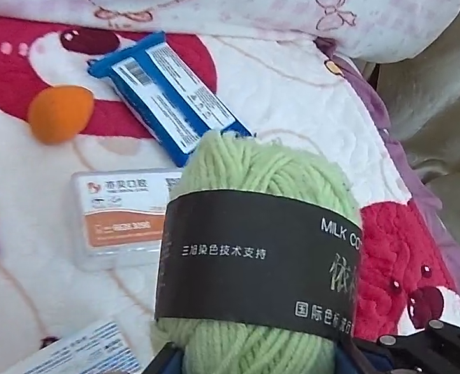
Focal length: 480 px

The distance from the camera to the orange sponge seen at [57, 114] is 30.4 centimeters.
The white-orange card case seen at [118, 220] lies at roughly 28.7 centimeters from the camera.
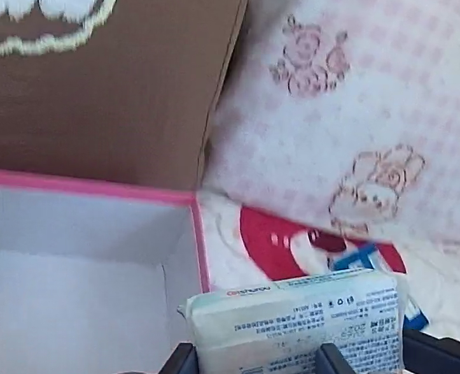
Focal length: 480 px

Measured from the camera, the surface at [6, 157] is 38.4 centimeters away.
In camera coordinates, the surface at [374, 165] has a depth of 52.1 centimeters.
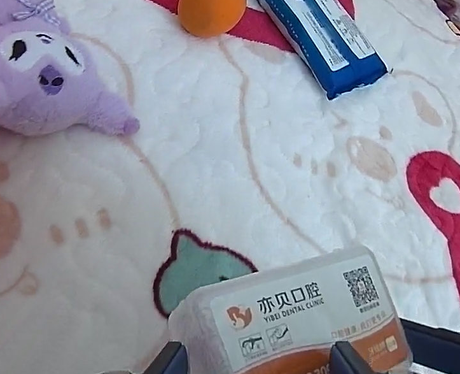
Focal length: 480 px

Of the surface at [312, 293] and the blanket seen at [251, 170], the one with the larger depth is the blanket seen at [251, 170].
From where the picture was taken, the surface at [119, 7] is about 29.1 centimeters away.
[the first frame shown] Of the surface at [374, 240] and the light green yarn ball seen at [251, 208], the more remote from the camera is the surface at [374, 240].
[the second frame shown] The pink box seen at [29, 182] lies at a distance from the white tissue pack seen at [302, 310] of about 27.7 centimeters.
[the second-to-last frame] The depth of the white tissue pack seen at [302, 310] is 14.9 centimeters.
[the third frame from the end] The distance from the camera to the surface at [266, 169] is 15.0 centimeters.
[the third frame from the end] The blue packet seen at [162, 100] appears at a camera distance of 36.1 centimeters.
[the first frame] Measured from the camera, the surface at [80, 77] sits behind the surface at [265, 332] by 23.1 centimeters.
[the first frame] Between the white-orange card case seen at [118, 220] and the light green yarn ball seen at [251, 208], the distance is 16.5 centimeters.
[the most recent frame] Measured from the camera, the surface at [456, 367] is 17.1 centimeters away.
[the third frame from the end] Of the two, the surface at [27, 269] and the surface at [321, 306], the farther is the surface at [27, 269].
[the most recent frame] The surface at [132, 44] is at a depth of 28.5 centimeters.
